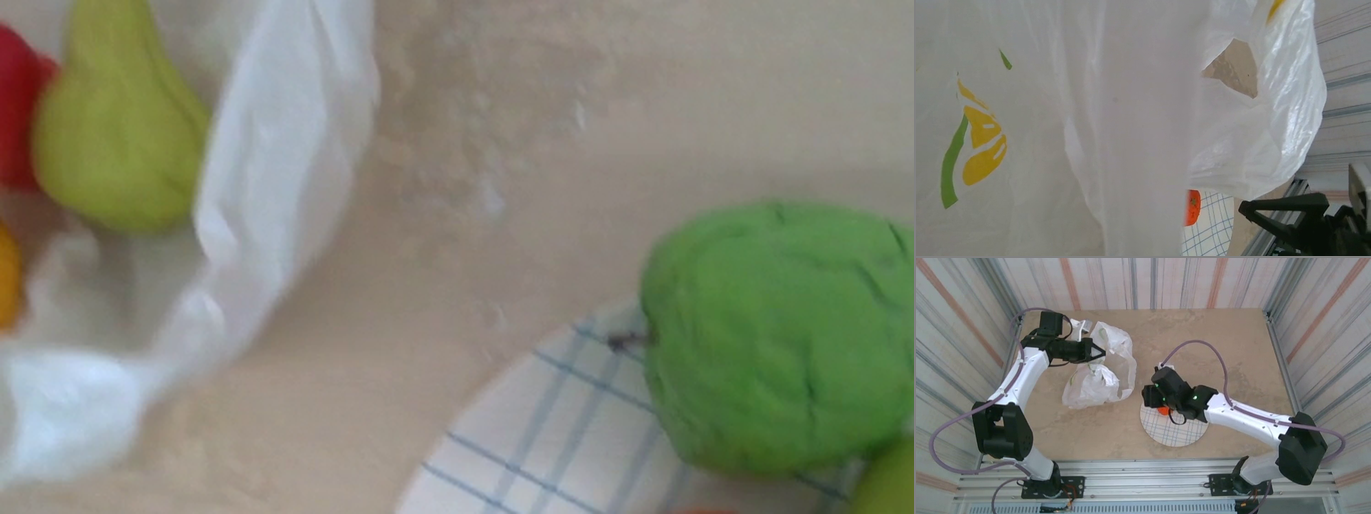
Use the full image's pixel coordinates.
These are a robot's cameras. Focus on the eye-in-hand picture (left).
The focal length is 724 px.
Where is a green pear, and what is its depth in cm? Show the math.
Location: (118, 110)
Endpoints: (100, 224), (149, 2)
Apparent size = sqrt((149 - 100)^2 + (224 - 2)^2) = 227 px
True size: about 8.1 cm
Distance = focal length * true size / apparent size = 724 * 8.1 / 227 = 25.8 cm
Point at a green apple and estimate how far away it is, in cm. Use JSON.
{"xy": [792, 334], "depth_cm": 14.8}
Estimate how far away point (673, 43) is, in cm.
25.0
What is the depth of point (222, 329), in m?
0.170
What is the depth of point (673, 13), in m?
0.252
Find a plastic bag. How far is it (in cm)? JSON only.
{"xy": [268, 184], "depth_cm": 17.9}
